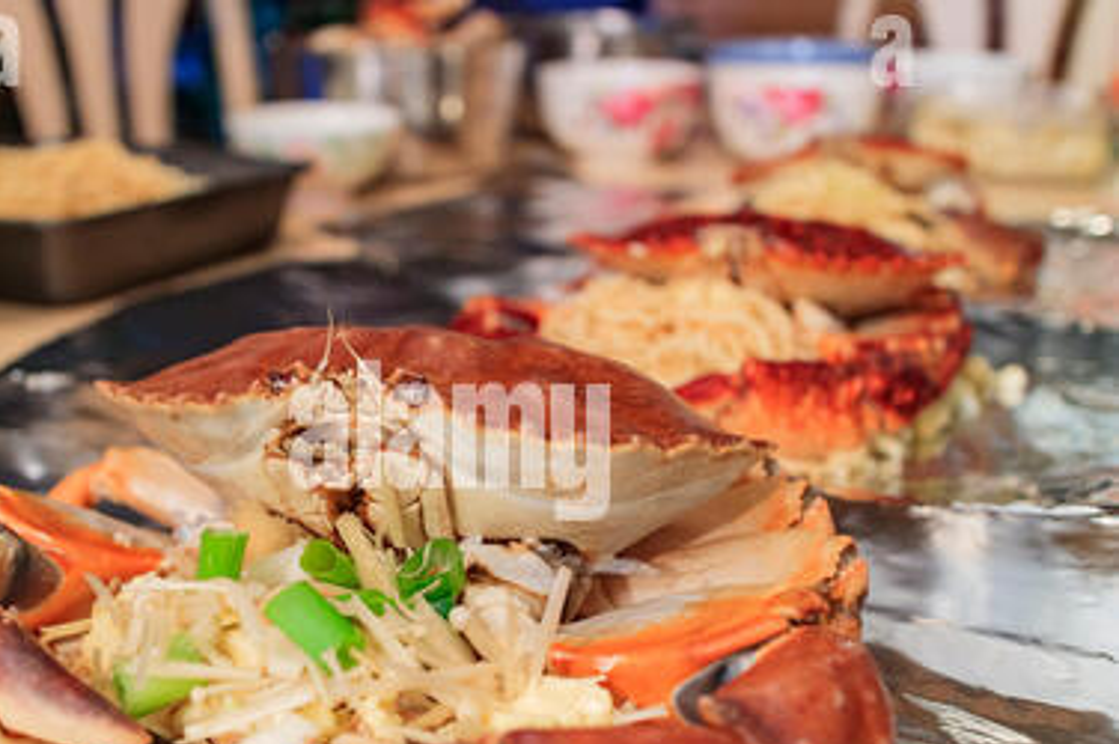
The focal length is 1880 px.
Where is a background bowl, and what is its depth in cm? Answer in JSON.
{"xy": [322, 138], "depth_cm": 107.1}
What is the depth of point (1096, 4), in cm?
139.1
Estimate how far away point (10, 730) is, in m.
0.484
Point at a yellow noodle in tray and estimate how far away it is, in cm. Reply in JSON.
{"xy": [40, 183], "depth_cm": 87.5}
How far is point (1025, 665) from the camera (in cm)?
55.8
